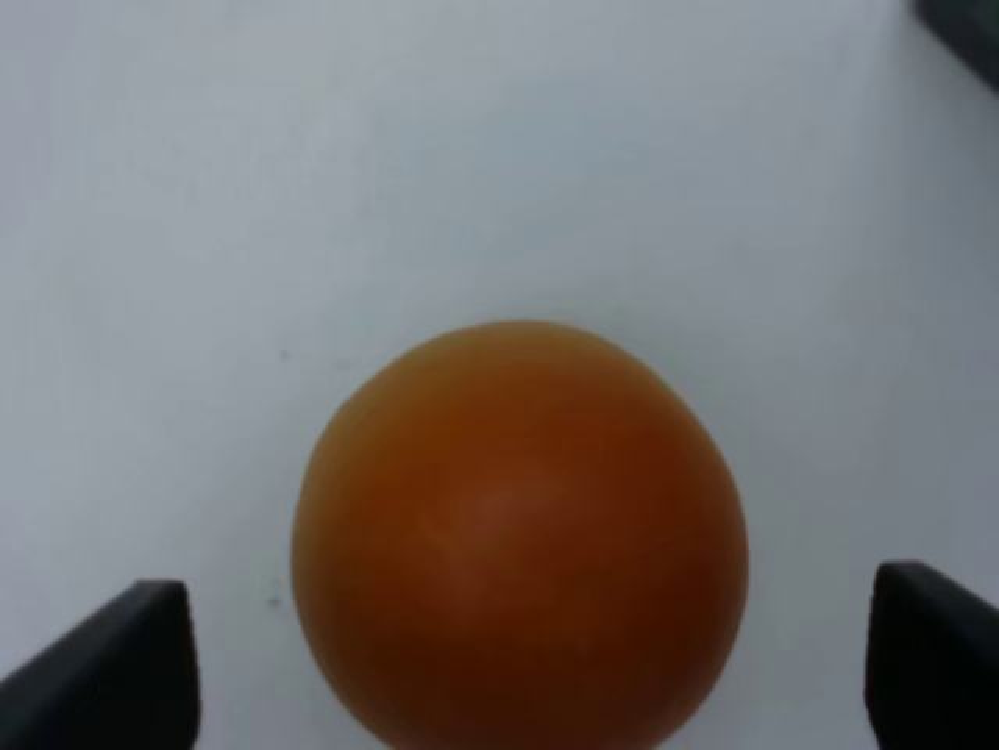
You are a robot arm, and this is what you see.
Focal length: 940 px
I'd like the distance from the camera to the red-orange round fruit. Measure in cm. Leave out the unit.
11.3

What is the two-direction offset between the gripper axis and the red-orange round fruit? Measure in cm. Leave out the unit. Positive means right and down.
(-0.2, -1.4)

